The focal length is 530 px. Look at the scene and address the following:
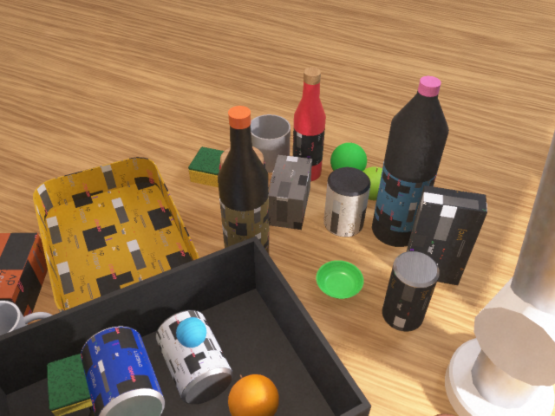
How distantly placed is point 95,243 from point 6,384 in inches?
10.99

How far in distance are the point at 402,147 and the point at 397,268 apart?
7.22 inches

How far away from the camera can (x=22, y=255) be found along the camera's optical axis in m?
0.83

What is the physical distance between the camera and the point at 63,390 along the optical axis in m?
0.68

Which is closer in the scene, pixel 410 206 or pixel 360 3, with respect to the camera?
pixel 410 206

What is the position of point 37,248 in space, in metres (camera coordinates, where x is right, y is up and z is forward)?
(-0.385, -0.065, 0.868)

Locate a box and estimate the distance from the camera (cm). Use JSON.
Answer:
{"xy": [11, 272], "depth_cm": 81.0}

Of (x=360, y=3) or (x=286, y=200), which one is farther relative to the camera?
(x=360, y=3)

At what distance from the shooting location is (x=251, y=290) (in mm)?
873

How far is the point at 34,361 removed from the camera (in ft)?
2.40

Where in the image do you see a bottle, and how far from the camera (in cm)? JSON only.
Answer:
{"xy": [243, 185], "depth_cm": 76.6}

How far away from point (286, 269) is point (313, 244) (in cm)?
7.3

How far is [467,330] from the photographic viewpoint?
0.82 metres

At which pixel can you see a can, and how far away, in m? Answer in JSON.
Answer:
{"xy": [409, 290], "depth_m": 0.746}

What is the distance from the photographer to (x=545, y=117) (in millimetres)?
1229

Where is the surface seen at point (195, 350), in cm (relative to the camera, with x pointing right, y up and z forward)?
(-10.9, -19.0, 71.3)

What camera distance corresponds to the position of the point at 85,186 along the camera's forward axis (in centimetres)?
101.0

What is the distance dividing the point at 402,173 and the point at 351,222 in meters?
0.14

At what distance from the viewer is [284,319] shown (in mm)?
786
